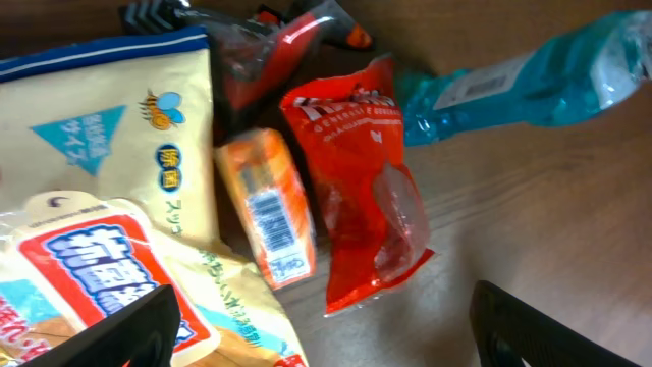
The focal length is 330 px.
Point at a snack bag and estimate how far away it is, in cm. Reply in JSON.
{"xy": [340, 110], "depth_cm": 18.0}
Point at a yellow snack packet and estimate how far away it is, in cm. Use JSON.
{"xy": [87, 258], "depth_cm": 13.0}
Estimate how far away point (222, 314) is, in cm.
15.9
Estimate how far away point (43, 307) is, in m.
0.129
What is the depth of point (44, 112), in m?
0.126
